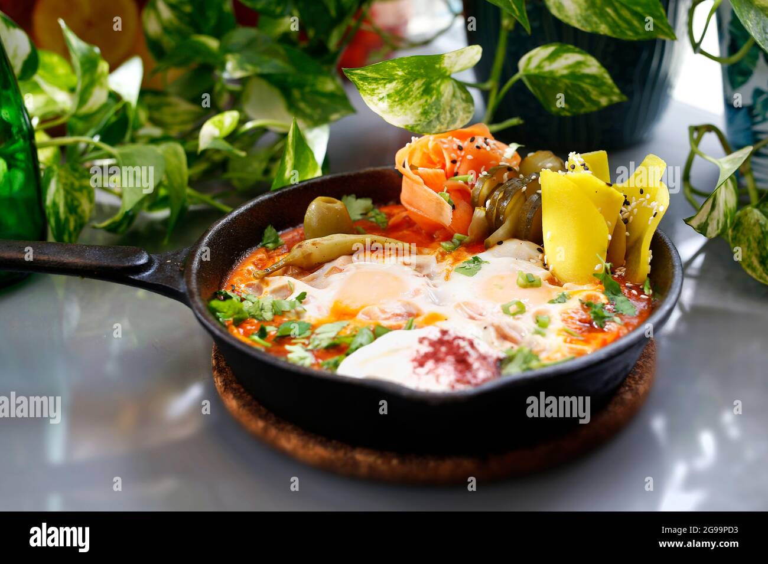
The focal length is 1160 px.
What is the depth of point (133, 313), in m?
0.631
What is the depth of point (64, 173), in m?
0.652
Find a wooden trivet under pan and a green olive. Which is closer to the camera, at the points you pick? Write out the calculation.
Wooden trivet under pan: pixel (428, 462), depth ≈ 48.7 cm
Green olive: pixel (326, 218), depth ≈ 59.7 cm
Depths: 48.7 < 59.7
Closer to the camera: wooden trivet under pan
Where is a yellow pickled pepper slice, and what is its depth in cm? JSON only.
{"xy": [643, 214], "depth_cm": 55.7}
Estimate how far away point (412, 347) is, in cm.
49.8
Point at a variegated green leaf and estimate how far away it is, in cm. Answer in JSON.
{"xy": [419, 89], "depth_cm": 60.7}
